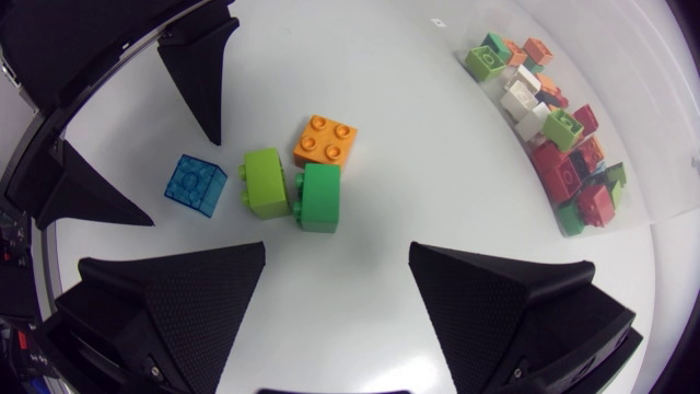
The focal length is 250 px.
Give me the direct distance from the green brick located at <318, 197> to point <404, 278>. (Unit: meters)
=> 0.075 meters.
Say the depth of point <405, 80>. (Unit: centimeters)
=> 20.2 centimeters.
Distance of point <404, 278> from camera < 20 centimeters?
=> Yes.
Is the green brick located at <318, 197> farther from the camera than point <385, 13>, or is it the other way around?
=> Point <385, 13>.
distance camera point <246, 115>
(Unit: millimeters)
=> 177 millimeters.
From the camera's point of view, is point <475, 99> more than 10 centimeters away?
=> Yes.
